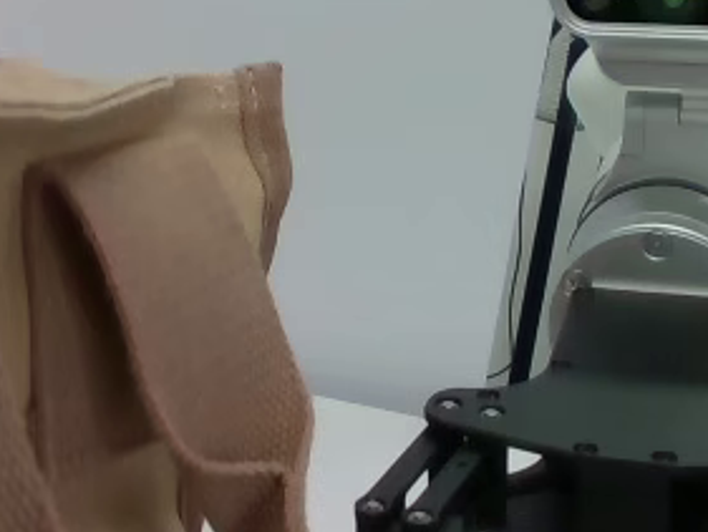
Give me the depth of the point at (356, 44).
approx. 32.7 inches

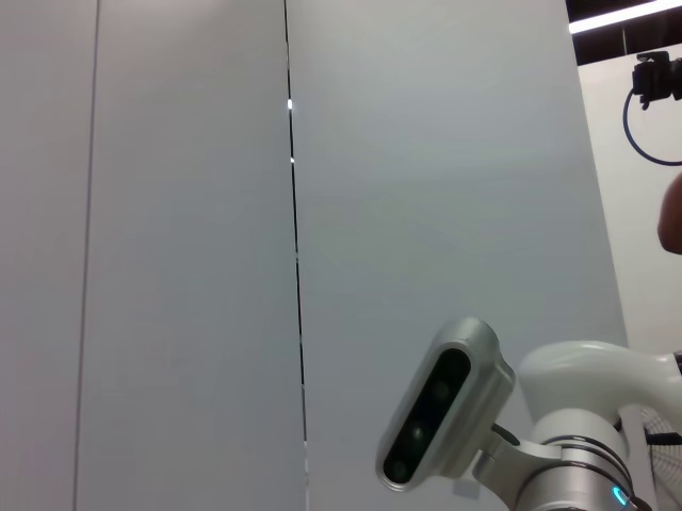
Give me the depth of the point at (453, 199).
approx. 34.1 inches

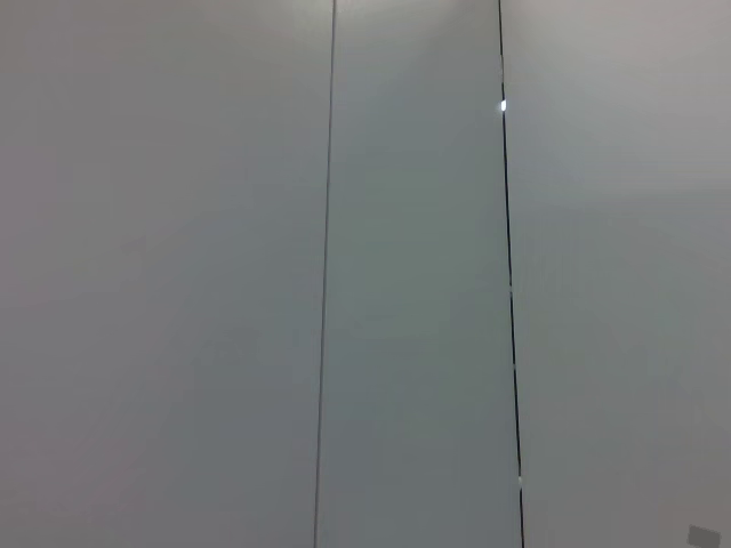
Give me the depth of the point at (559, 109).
approx. 38.4 inches

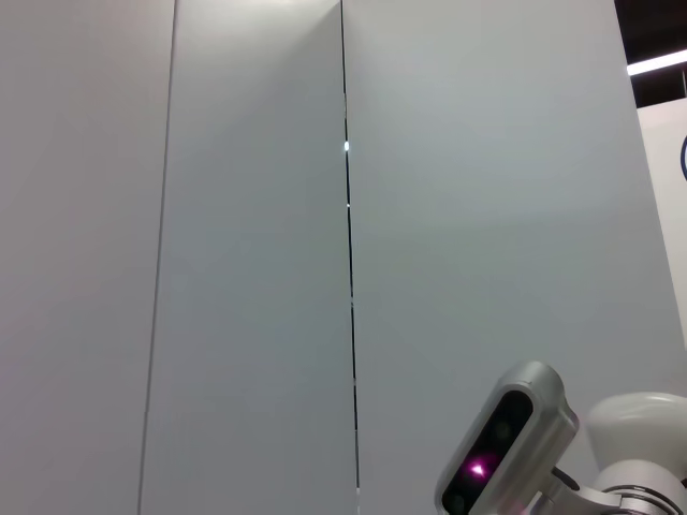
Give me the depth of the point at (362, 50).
approx. 42.0 inches

